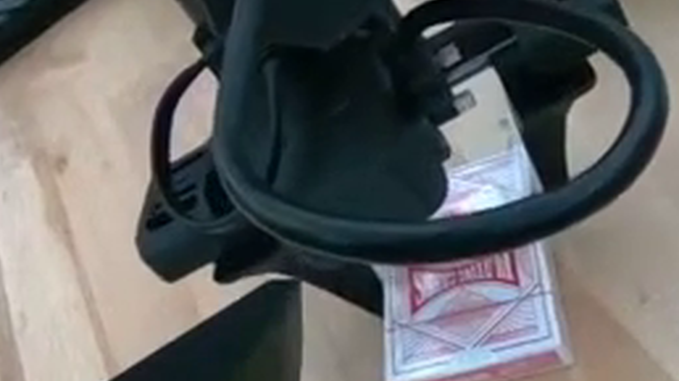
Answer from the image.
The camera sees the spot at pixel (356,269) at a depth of 33.3 cm.
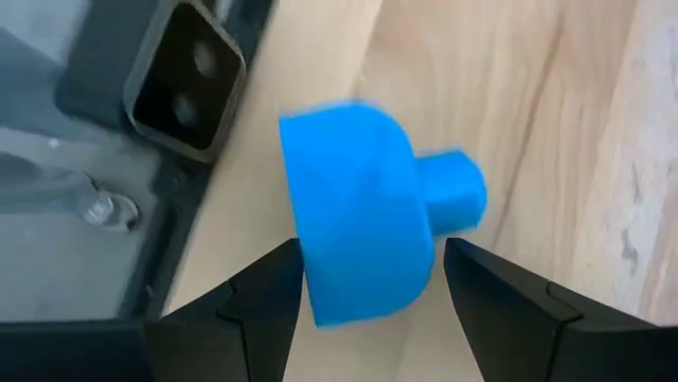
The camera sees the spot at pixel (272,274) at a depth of 7.8 cm.
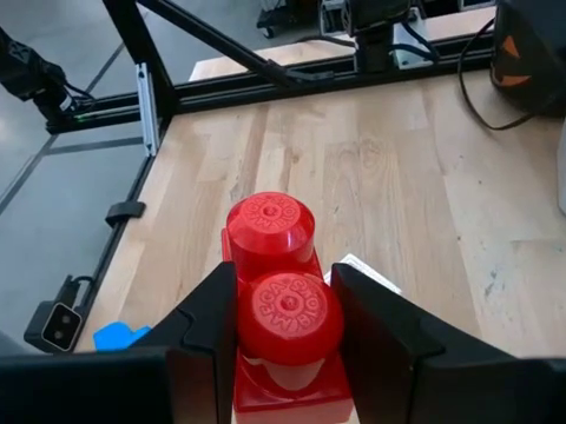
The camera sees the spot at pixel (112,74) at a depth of 287.2 cm.
